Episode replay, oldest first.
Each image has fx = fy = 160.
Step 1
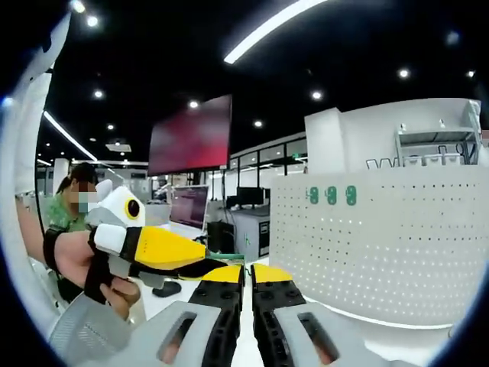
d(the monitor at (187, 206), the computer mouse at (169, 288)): 0.51 meters
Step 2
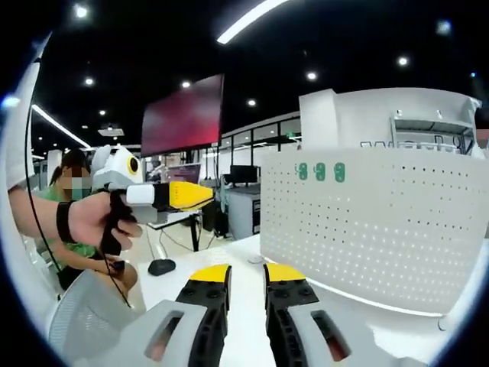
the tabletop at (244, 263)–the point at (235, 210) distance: 2.07 meters
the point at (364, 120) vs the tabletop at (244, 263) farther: the point at (364, 120)
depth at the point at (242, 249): 0.63 meters
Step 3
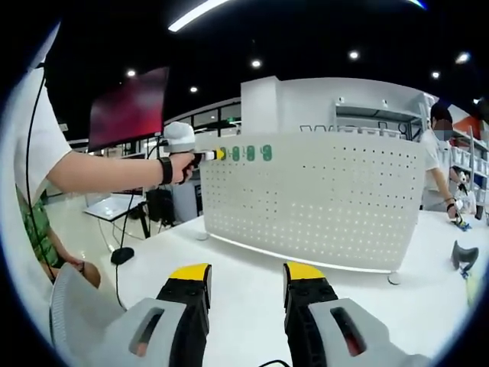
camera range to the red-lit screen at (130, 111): 0.56 meters
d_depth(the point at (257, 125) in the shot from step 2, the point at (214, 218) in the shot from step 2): 1.97 meters
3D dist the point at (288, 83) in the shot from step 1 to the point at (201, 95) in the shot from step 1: 1.59 meters
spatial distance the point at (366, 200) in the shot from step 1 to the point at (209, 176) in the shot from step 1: 6.49 meters
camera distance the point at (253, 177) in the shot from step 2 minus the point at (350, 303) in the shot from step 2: 2.92 meters
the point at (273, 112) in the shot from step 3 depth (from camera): 2.50 meters
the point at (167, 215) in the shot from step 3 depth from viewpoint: 2.47 meters
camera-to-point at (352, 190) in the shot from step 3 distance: 0.33 meters
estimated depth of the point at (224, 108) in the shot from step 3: 3.82 meters
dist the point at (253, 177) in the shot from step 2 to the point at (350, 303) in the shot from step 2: 2.96 meters
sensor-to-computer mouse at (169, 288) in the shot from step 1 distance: 0.39 meters
